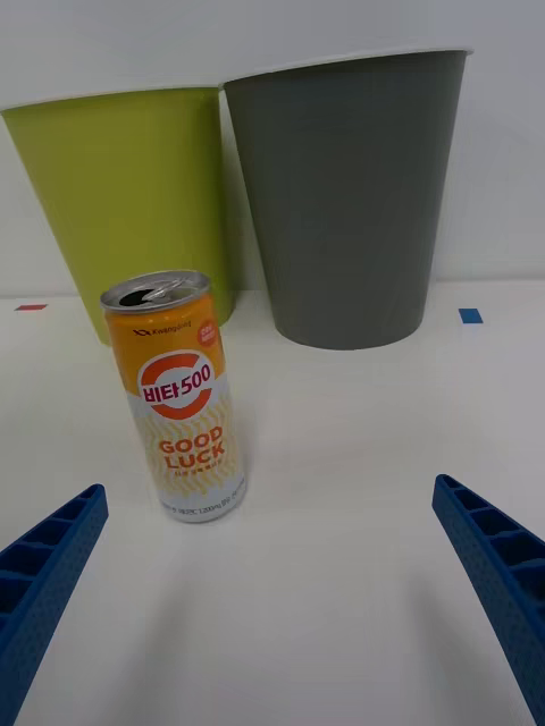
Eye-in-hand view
straight-line distance the light green bin seen at (135, 194) to the gray bin seen at (346, 194) (cm)	18.0
deeper of the point at (441, 613) and the light green bin seen at (135, 194)	light green bin seen at (135, 194)
closer to viewer the gray bin seen at (346, 194) vs the point at (151, 690)	point at (151, 690)
the point at (325, 506) depth (cm)	25.9
sensor-to-point at (332, 112) distance (cm)	30.8
front-most of the point at (341, 153), the point at (237, 537)	point at (237, 537)
measured depth of the point at (55, 480) (cm)	30.2
